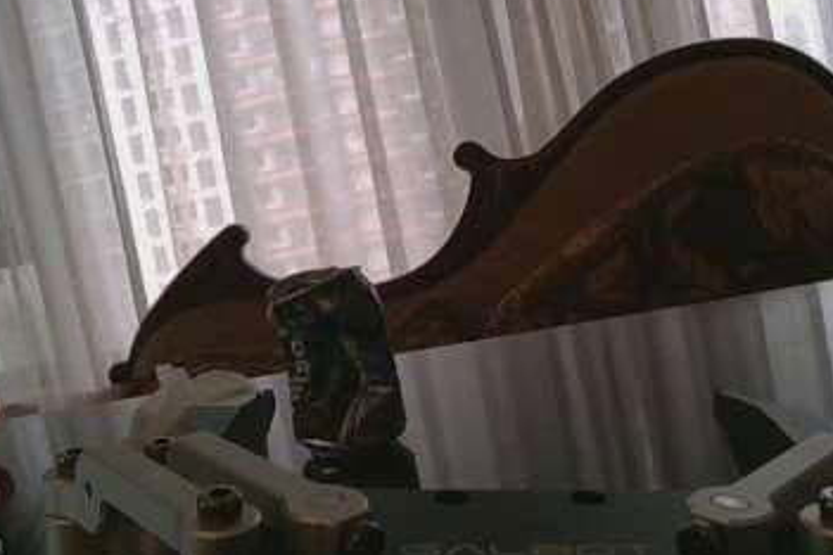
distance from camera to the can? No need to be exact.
492 mm.
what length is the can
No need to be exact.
94 mm.
